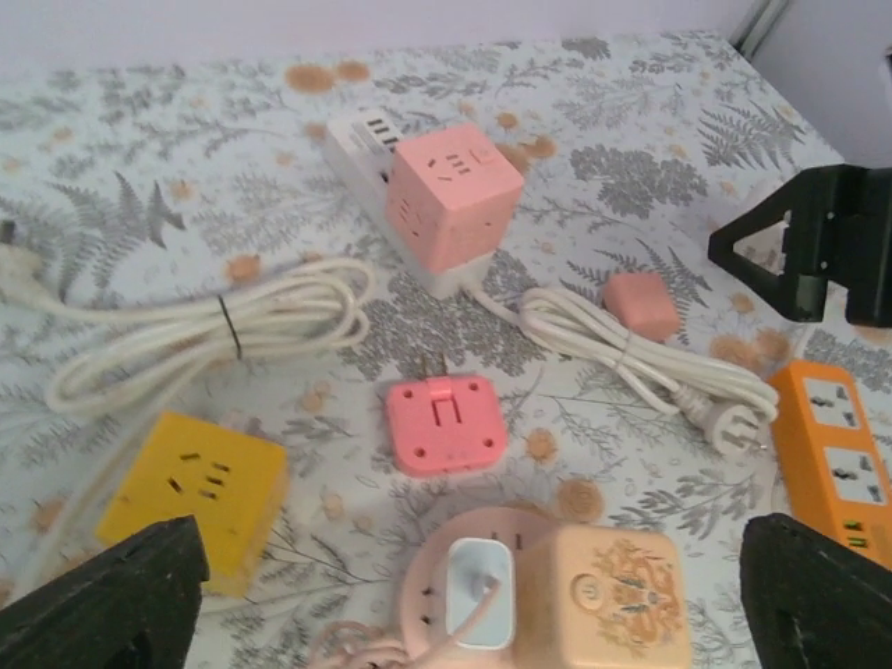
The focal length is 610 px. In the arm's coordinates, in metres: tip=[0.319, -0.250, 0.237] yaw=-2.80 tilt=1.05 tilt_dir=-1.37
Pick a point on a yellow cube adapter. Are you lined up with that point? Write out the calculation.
Yellow cube adapter: pixel (205, 473)
Where the gripper would land if lowered straight down: below the picture
Offset right in the picture ≈ -0.077 m
Offset up in the picture ≈ 0.072 m
Picture right, in the arm's axes = (cos(yaw), sin(yaw)) = (cos(-2.80), sin(-2.80)) = (-0.942, -0.335)
Picture up, in the arm's axes = (-sin(yaw), cos(yaw)) = (0.335, -0.942)
Move = offset right × picture right + offset up × picture up = -0.077 × (-0.942, -0.335) + 0.072 × (0.335, -0.942) = (0.097, -0.042) m
Goal = tip + move = (0.319, -0.250) + (0.097, -0.042) = (0.416, -0.292) m
Length of the move = √(0.097² + (-0.042)²) = 0.106 m
Lined up (within 0.02 m)? 0.106 ≥ 0.02, so no
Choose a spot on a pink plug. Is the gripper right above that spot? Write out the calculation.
Pink plug: pixel (448, 428)
Where the gripper would land if lowered straight down: below the picture
Offset right in the picture ≈ 0.038 m
Offset up in the picture ≈ 0.124 m
Picture right, in the arm's axes = (cos(yaw), sin(yaw)) = (cos(-2.80), sin(-2.80)) = (-0.942, -0.335)
Picture up, in the arm's axes = (-sin(yaw), cos(yaw)) = (0.335, -0.942)
Move = offset right × picture right + offset up × picture up = 0.038 × (-0.942, -0.335) + 0.124 × (0.335, -0.942) = (0.006, -0.130) m
Goal = tip + move = (0.319, -0.250) + (0.006, -0.130) = (0.325, -0.380) m
Length of the move = √(0.006² + (-0.130)²) = 0.130 m
Lined up (within 0.02 m)? 0.130 ≥ 0.02, so no
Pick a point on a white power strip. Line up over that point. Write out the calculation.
White power strip: pixel (361, 133)
Where the gripper would land if lowered straight down: below the picture
Offset right in the picture ≈ -0.032 m
Offset up in the picture ≈ 0.346 m
Picture right, in the arm's axes = (cos(yaw), sin(yaw)) = (cos(-2.80), sin(-2.80)) = (-0.942, -0.335)
Picture up, in the arm's axes = (-sin(yaw), cos(yaw)) = (0.335, -0.942)
Move = offset right × picture right + offset up × picture up = -0.032 × (-0.942, -0.335) + 0.346 × (0.335, -0.942) = (0.146, -0.315) m
Goal = tip + move = (0.319, -0.250) + (0.146, -0.315) = (0.465, -0.565) m
Length of the move = √(0.146² + (-0.315)²) = 0.347 m
Lined up before moving (within 0.02 m)? 0.347 ≥ 0.02, so no
